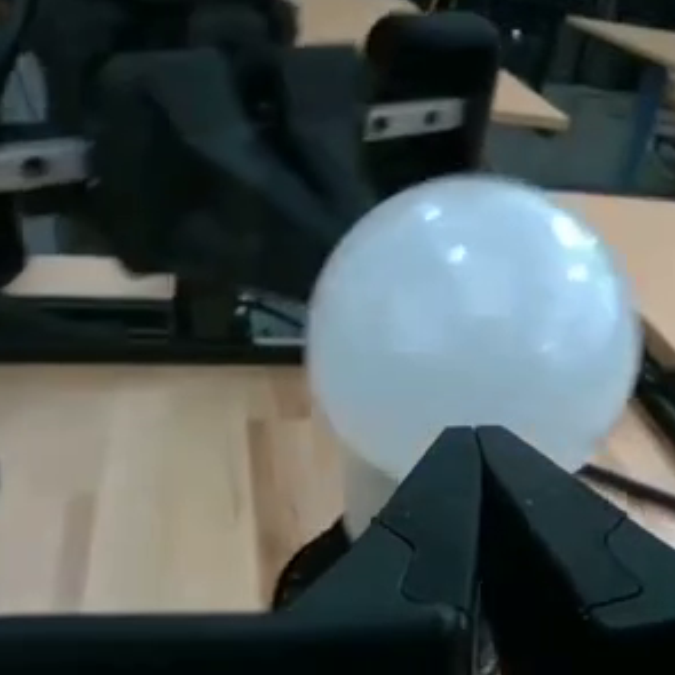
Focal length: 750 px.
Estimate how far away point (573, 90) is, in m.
4.870
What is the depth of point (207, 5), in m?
0.203
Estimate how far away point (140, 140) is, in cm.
17.6
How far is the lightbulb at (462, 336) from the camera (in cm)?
12.7
